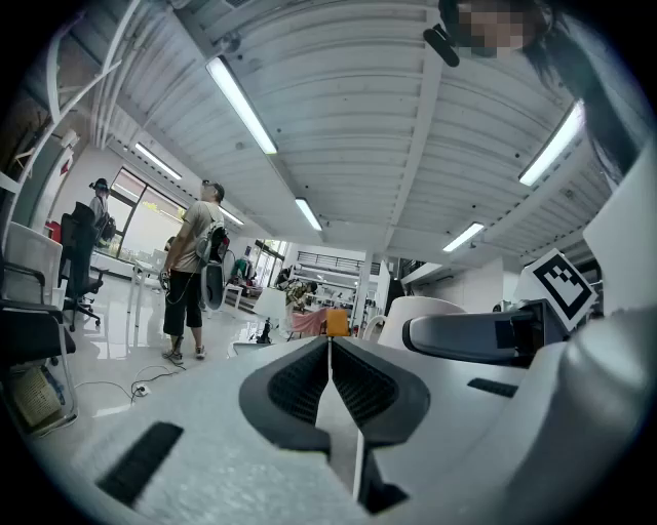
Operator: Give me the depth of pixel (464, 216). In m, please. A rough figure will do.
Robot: 2.31 m.
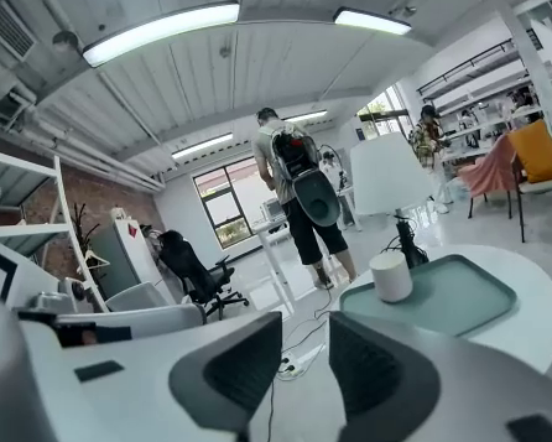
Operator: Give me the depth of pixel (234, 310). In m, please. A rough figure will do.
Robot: 2.14 m.
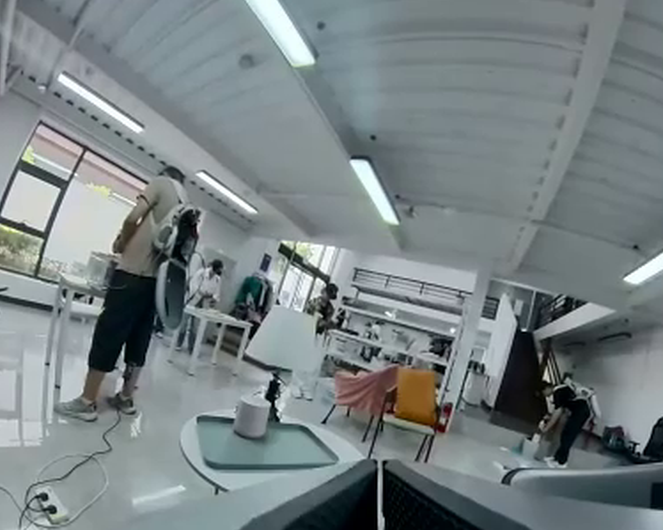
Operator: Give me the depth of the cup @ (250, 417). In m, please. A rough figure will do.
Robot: 0.59 m.
